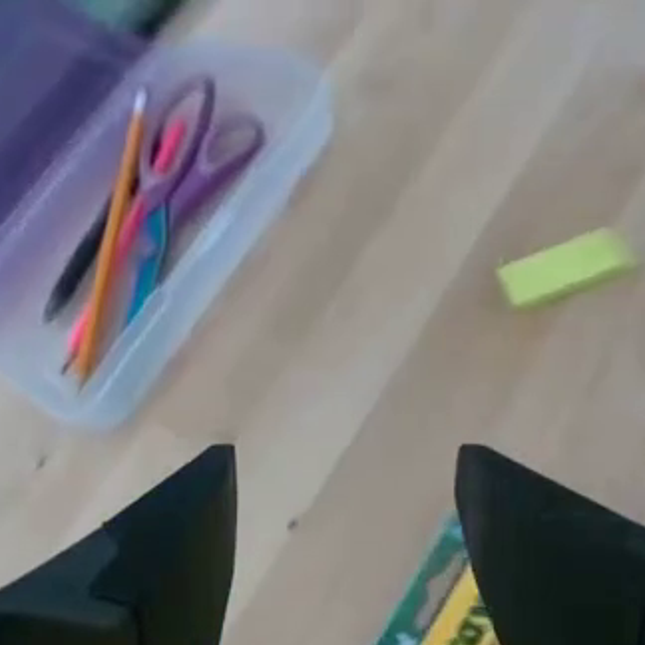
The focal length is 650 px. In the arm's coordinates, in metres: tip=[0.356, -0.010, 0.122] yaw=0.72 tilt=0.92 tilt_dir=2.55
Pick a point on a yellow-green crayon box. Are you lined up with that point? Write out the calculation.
Yellow-green crayon box: pixel (448, 642)
Spot straight below the gripper: (439, 593)
Offset right in the image ≈ 0.002 m
Offset up in the image ≈ -0.015 m
Image right, in the arm's axes = (cos(yaw), sin(yaw)) = (cos(0.72), sin(0.72)) = (0.752, 0.659)
Image up, in the arm's axes = (-sin(yaw), cos(yaw)) = (-0.659, 0.752)
Move = offset right * image right + offset up * image up = 0.002 * (0.752, 0.659) + (-0.015) * (-0.659, 0.752) = (0.011, -0.010) m
New position = tip + move = (0.356, -0.010) + (0.011, -0.010) = (0.367, -0.020) m
Length of the move = sqrt(0.011^2 + (-0.010)^2) = 0.015 m
Lined up (within 0.02 m)? 0.015 < 0.02, so yes
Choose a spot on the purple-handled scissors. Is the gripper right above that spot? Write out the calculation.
Purple-handled scissors: pixel (182, 162)
Spot straight below the gripper: (439, 593)
Offset right in the image ≈ -0.115 m
Offset up in the image ≈ 0.236 m
Image right, in the arm's axes = (cos(yaw), sin(yaw)) = (cos(0.72), sin(0.72)) = (0.752, 0.659)
Image up, in the arm's axes = (-sin(yaw), cos(yaw)) = (-0.659, 0.752)
Move = offset right * image right + offset up * image up = -0.115 * (0.752, 0.659) + 0.236 * (-0.659, 0.752) = (-0.242, 0.102) m
New position = tip + move = (0.356, -0.010) + (-0.242, 0.102) = (0.114, 0.092) m
Length of the move = sqrt((-0.242)^2 + 0.102^2) = 0.263 m
Lined up (within 0.02 m)? 0.263 >= 0.02, so no
